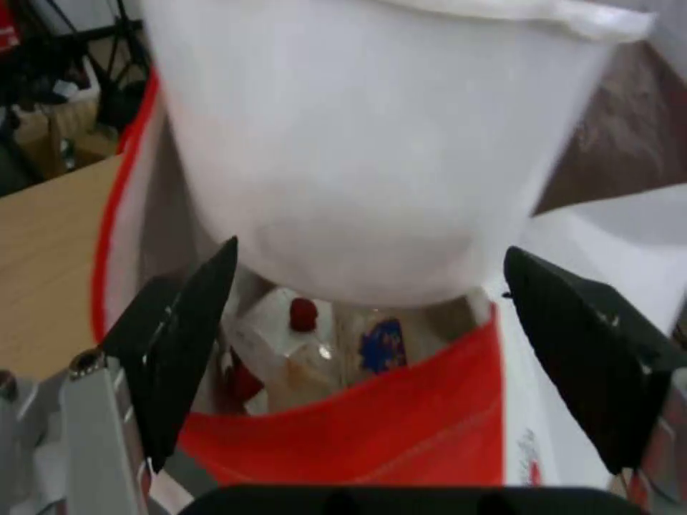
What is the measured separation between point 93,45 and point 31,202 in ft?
7.58

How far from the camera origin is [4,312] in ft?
1.31

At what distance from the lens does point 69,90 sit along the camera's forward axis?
1588 millimetres

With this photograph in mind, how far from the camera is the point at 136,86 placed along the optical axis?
73.10 inches

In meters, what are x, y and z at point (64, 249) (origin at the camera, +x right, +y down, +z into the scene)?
(-0.368, -0.009, 0.452)

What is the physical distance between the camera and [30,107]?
4.662 ft

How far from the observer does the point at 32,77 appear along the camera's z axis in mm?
1545

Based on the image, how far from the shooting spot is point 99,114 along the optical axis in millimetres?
1669

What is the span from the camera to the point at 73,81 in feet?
5.42

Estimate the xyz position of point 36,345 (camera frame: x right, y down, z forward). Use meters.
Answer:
(-0.344, 0.074, 0.384)

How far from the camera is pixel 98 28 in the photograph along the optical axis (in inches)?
89.13

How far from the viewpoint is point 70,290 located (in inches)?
16.69

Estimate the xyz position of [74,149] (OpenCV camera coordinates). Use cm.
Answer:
(-111.8, -33.7, 142.9)
